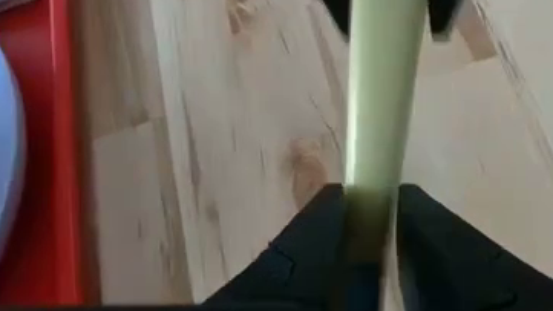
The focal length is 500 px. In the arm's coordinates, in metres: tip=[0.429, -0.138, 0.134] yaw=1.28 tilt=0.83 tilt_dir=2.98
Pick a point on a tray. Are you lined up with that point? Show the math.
Tray: pixel (39, 281)
Spot straight below the gripper: (378, 212)
Gap right in the picture ≈ -0.171 m
Gap up in the picture ≈ 0.008 m, after correcting for the viewing angle (in raw pixels, the point is below the landing spot)
Picture right, in the arm's axes = (cos(yaw), sin(yaw)) = (cos(1.28), sin(1.28)) = (0.287, 0.958)
Picture up, in the arm's axes = (-sin(yaw), cos(yaw)) = (-0.958, 0.287)
Move = gap right · picture right + gap up · picture up = -0.171 · (0.287, 0.958) + 0.008 · (-0.958, 0.287) = (-0.057, -0.162) m
Target = tip + move = (0.429, -0.138) + (-0.057, -0.162) = (0.372, -0.300) m
Distance to move = √((-0.057)² + (-0.162)²) = 0.172 m
Lined up (within 0.02 m)? 0.172 ≥ 0.02, so no
